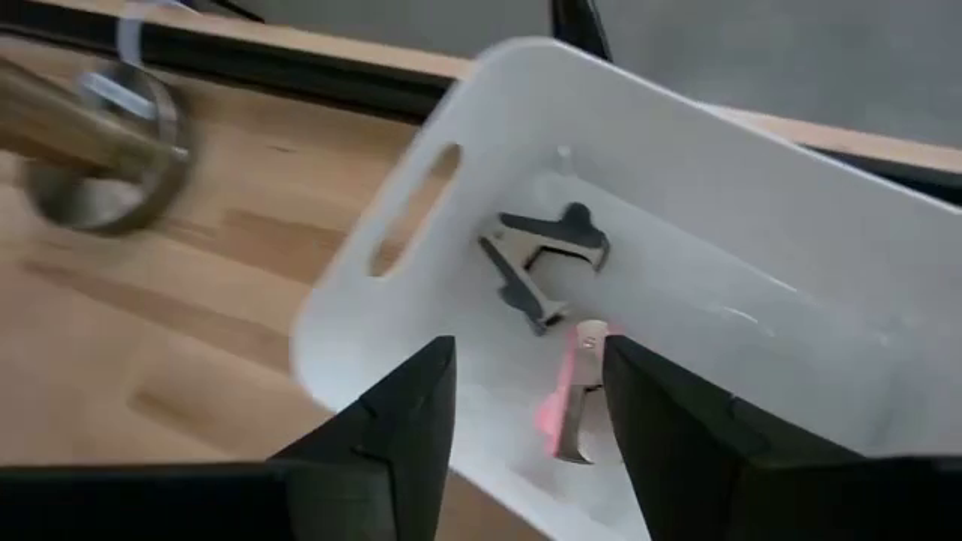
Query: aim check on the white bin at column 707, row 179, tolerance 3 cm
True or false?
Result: False
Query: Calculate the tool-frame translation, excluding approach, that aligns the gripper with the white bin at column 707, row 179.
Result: Right: 6.6 cm and up: 2.5 cm
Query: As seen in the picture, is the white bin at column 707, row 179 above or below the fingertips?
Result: Above
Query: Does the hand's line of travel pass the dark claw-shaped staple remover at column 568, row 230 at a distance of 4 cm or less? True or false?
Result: True
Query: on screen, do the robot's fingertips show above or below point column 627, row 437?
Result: Above
